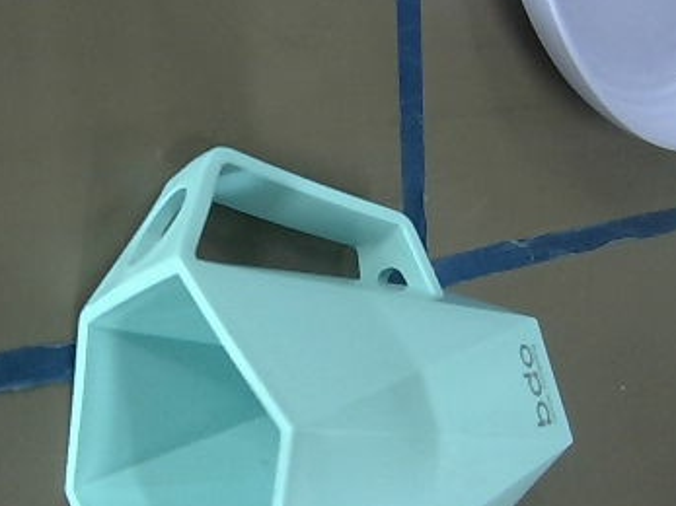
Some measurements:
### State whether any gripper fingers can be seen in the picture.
no, none visible

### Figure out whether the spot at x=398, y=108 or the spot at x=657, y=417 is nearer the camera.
Between the spot at x=657, y=417 and the spot at x=398, y=108, the one more in the foreground is the spot at x=398, y=108.

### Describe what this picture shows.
A mint-green, faceted cup-like container with a handle lies on its side on a brown surface marked with blue lines, with part of a round, whitish object in the top right corner.

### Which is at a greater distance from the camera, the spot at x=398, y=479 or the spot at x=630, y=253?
Of the spot at x=398, y=479 and the spot at x=630, y=253, the more distant from the viewpoint is the spot at x=630, y=253.

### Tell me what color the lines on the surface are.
blue

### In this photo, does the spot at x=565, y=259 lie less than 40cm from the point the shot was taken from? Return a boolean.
true

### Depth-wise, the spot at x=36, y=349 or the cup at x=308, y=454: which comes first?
From the camera's viewpoint, the closer of the spot at x=36, y=349 and the cup at x=308, y=454 is the cup at x=308, y=454.

